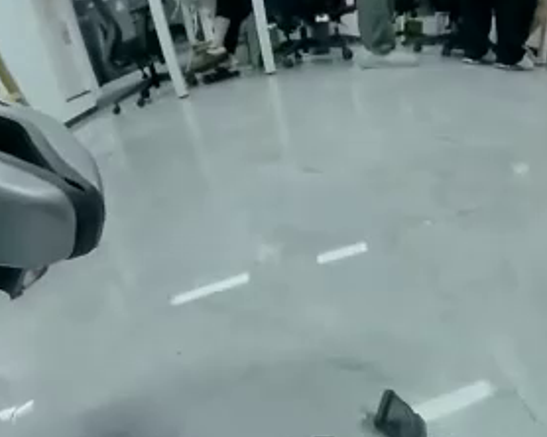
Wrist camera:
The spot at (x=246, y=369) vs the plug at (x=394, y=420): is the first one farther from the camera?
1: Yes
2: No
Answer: 1
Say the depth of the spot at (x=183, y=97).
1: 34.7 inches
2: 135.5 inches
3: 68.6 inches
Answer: 3
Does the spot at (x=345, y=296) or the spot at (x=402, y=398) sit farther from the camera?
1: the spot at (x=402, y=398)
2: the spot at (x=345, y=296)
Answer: 2
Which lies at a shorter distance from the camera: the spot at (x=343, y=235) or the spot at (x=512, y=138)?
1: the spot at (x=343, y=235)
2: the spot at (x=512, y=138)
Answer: 1
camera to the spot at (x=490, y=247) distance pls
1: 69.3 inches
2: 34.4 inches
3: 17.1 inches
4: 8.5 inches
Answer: 4
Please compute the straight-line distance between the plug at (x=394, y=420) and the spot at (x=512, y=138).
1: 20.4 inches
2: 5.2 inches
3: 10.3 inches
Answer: 1
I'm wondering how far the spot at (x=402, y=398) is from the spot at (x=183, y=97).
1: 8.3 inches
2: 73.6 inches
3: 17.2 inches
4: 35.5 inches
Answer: 2
